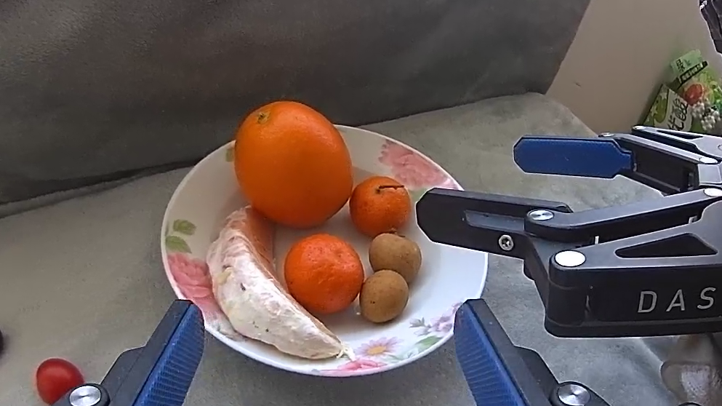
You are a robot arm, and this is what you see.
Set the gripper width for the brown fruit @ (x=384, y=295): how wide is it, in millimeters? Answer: 24 millimetres
